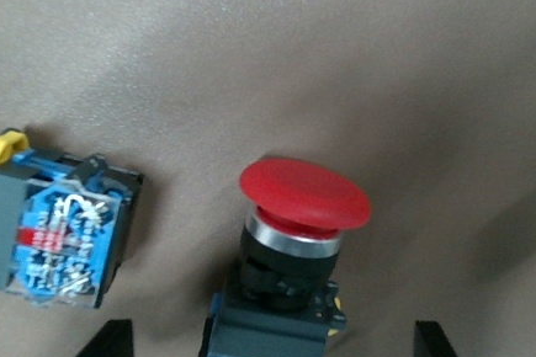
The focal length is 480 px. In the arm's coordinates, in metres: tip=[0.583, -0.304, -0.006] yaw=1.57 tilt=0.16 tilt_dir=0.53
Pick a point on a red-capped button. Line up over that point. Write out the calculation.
Red-capped button: at (296, 191)
Going straight down, the gripper lands at: (274, 331)
Error right in the image ≈ 0.008 m
Error up in the image ≈ 0.057 m
Image right, in the arm's axes = (cos(yaw), sin(yaw)) = (cos(1.57), sin(1.57)) = (0.001, 1.000)
Image up, in the arm's axes = (-sin(yaw), cos(yaw)) = (-1.000, 0.001)
Move = error right * image right + error up * image up = 0.008 * (0.001, 1.000) + 0.057 * (-1.000, 0.001) = (-0.057, 0.008) m
Target = tip + move = (0.583, -0.304) + (-0.057, 0.008) = (0.526, -0.296) m
Length of the move = sqrt((-0.057)^2 + 0.008^2) = 0.058 m
Already lined up (within 0.02 m)? 0.058 >= 0.02, so no
